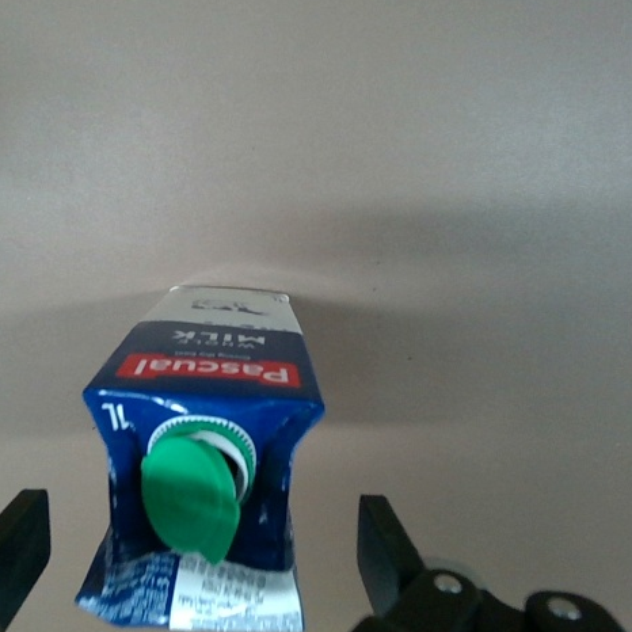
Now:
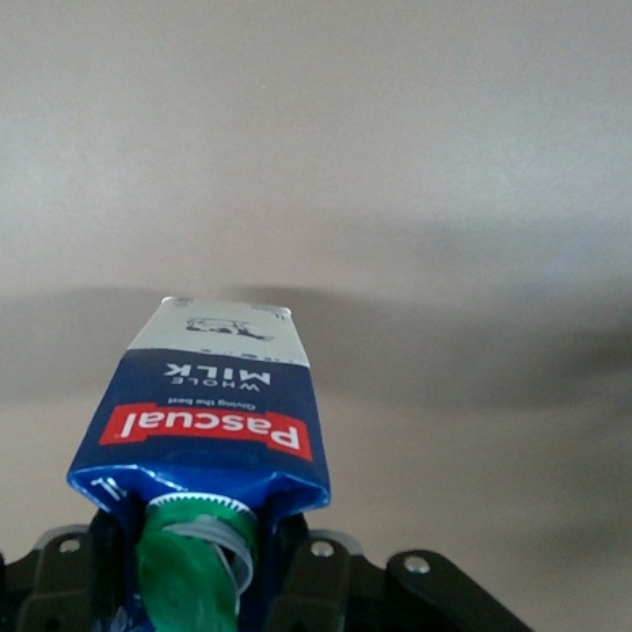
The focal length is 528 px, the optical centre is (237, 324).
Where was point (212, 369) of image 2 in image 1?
moved
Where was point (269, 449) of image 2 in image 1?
moved
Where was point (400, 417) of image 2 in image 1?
[622, 413]
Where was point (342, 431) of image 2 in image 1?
[546, 435]
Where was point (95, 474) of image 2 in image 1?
moved
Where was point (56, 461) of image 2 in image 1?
hidden
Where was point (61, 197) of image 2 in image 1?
[187, 152]
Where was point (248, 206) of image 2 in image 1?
[431, 150]
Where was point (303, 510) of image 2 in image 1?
on the gripper
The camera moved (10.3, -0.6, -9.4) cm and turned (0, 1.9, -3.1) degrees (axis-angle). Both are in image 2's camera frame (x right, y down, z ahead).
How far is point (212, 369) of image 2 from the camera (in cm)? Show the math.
Same point in image 1: it moved, so can't triangulate
Estimated depth ≈ 18.7 cm
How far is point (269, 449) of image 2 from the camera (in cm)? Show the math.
Same point in image 1: it moved, so can't triangulate
Estimated depth ≈ 14.0 cm
